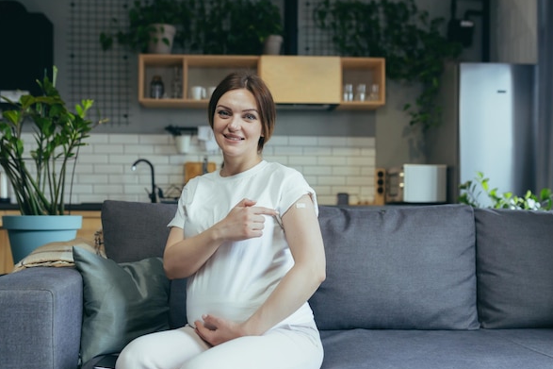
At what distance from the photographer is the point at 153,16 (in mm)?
5179

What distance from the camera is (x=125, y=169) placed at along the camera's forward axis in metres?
5.37

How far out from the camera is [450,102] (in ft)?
16.0

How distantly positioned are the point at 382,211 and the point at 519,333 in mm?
604

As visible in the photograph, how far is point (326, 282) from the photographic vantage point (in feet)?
7.13

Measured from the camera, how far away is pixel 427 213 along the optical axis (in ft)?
7.55

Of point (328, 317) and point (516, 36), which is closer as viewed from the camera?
point (328, 317)

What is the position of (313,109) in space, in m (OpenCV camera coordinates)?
(0.31, -0.63, 5.48)

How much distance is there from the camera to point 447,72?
501cm

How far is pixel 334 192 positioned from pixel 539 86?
6.00ft

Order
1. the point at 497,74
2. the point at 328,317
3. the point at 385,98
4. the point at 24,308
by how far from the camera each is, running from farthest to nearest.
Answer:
the point at 385,98, the point at 497,74, the point at 328,317, the point at 24,308

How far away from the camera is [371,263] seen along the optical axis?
2.19 m

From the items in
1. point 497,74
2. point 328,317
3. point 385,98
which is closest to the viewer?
point 328,317

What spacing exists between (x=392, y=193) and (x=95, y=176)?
242cm

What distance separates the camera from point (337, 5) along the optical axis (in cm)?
543

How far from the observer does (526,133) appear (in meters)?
4.69

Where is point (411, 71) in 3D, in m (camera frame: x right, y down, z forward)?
(1.12, -0.94, 5.41)

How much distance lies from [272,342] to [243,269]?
233mm

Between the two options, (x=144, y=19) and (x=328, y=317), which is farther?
(x=144, y=19)

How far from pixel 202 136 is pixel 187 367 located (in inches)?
153

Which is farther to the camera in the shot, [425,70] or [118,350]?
[425,70]

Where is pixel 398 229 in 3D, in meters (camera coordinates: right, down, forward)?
(0.42, 0.16, 2.24)

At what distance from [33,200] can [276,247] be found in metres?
1.23
